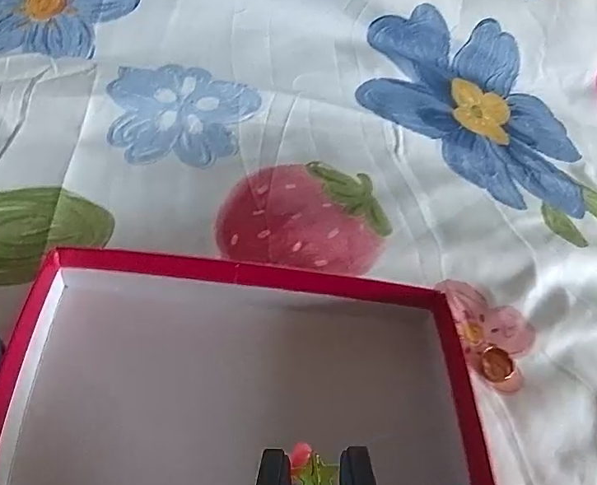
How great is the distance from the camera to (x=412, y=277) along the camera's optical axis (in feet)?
1.031

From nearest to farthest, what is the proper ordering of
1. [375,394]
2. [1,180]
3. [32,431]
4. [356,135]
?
[32,431] → [375,394] → [1,180] → [356,135]

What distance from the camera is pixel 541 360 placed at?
0.295 m

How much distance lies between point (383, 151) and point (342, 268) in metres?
0.138

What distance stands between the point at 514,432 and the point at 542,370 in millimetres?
60

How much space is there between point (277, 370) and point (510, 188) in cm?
31.3

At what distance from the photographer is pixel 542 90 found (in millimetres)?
571

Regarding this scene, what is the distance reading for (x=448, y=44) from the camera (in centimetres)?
50.5

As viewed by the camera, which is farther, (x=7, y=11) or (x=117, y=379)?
(x=7, y=11)

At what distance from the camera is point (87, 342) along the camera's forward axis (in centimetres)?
22.9

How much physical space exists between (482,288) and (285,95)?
0.212 meters

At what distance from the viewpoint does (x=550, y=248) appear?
379 millimetres

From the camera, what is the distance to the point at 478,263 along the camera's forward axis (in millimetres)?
339

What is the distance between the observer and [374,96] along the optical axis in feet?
1.518

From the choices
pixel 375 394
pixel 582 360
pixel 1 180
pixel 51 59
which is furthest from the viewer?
pixel 51 59

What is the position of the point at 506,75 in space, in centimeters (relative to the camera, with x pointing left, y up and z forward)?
(-23.9, 20.7, 54.6)

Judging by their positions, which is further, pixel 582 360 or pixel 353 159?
pixel 353 159

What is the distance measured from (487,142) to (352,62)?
15.7 cm

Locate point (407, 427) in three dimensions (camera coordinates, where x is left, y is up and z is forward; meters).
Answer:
(-0.053, -0.089, 0.232)

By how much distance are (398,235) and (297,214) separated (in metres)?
0.068

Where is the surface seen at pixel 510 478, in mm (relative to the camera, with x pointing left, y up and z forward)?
(-110, -118, 226)

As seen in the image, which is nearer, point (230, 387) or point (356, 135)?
point (230, 387)

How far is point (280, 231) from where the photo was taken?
315 mm
